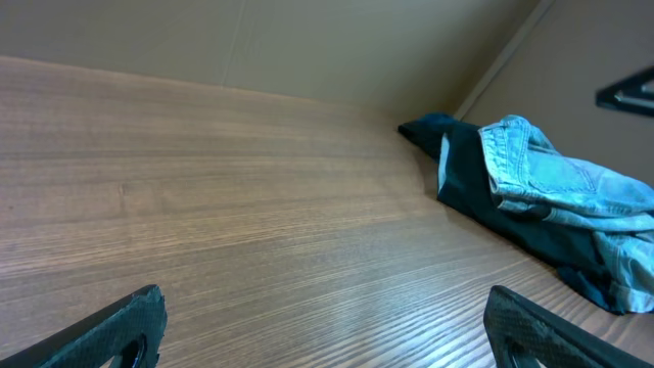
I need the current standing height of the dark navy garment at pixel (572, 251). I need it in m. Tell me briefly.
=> It's 0.088 m tall.
